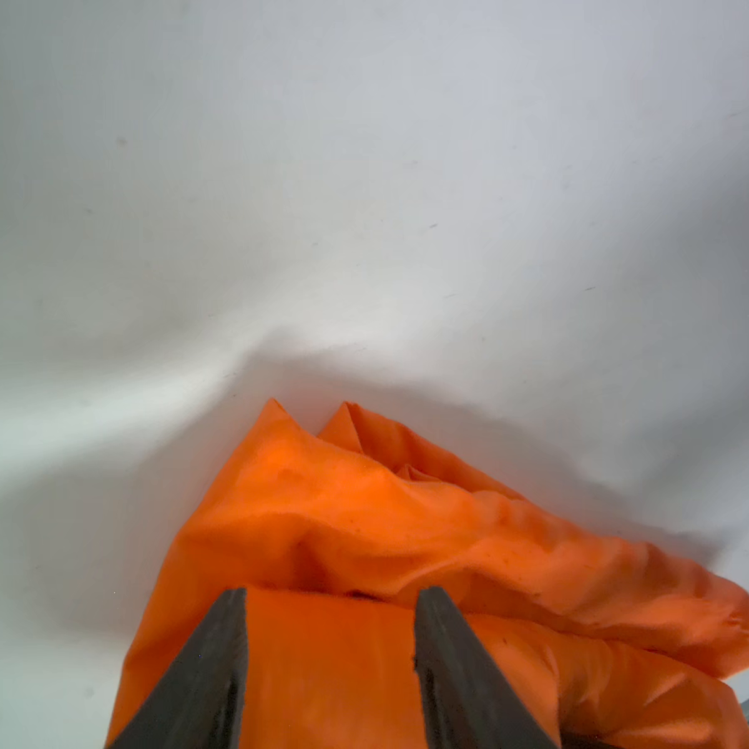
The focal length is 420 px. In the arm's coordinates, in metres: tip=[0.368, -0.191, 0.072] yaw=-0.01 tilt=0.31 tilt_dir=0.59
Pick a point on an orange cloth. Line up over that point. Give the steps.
Orange cloth: pixel (611, 628)
Going straight down, the gripper lands at: (305, 504)
Gap right in the picture ~ 0.149 m
Gap up in the picture ~ -0.094 m
Picture right, in the arm's axes = (cos(yaw), sin(yaw)) = (cos(-0.01), sin(-0.01)) = (1.000, -0.010)
Picture up, in the arm's axes = (-sin(yaw), cos(yaw)) = (0.010, 1.000)
Move = gap right * picture right + gap up * picture up = 0.149 * (1.000, -0.010) + (-0.094) * (0.010, 1.000) = (0.148, -0.095) m
New position = tip + move = (0.368, -0.191) + (0.148, -0.095) = (0.516, -0.286) m
Distance to move = sqrt(0.148**2 + (-0.095)**2) = 0.176 m
Lined up to begin with (within 0.02 m)? 0.176 >= 0.02, so no
